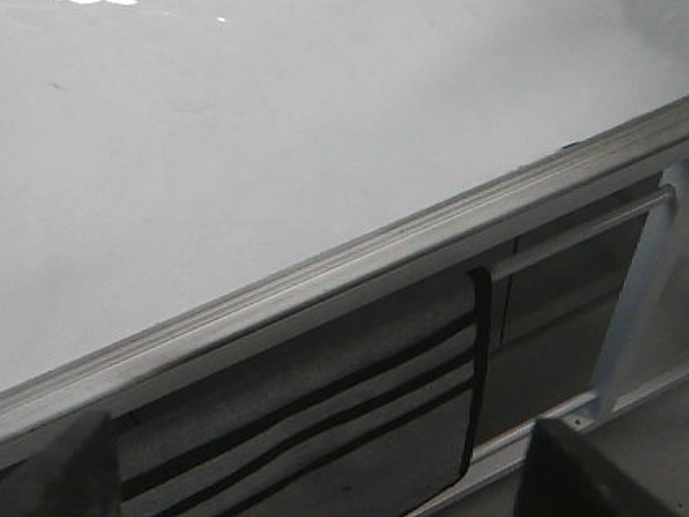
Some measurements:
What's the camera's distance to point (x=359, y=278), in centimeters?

35.3 centimeters

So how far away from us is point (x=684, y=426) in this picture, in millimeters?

1188 millimeters

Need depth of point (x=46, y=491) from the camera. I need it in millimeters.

86 millimeters

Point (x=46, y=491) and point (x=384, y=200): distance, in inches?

10.8 inches

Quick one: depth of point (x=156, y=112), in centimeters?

30.4 centimeters

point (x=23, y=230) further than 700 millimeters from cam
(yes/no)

no

